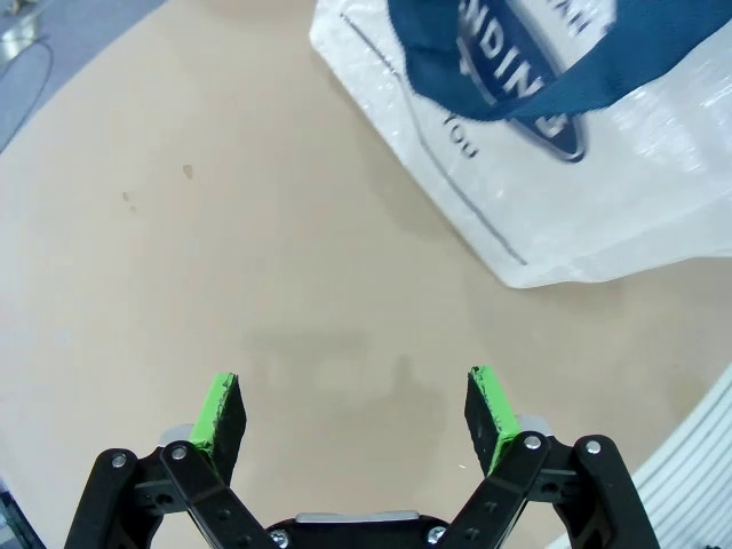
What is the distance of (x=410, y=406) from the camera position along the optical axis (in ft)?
0.920

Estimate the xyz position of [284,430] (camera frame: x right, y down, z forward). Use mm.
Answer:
(-64, 97, 280)

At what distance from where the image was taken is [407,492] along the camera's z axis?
10.84 inches

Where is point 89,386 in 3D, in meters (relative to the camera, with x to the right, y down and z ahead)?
(-0.238, 0.076, 0.283)

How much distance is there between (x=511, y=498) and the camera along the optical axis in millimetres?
81

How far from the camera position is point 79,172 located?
0.300m

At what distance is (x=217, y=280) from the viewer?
28.9cm

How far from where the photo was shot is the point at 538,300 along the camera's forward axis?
0.928 feet

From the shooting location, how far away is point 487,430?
120 millimetres

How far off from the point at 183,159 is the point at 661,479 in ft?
1.582

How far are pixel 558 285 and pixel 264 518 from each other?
282 millimetres

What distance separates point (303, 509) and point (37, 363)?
27.3cm

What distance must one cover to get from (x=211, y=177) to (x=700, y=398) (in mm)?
449

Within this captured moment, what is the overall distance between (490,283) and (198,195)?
230 millimetres

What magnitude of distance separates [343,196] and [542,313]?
0.168 meters

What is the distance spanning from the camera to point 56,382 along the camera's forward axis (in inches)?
11.15

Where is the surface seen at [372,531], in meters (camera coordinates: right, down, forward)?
(0.000, 0.050, 0.078)

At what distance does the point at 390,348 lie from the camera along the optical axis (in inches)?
11.16
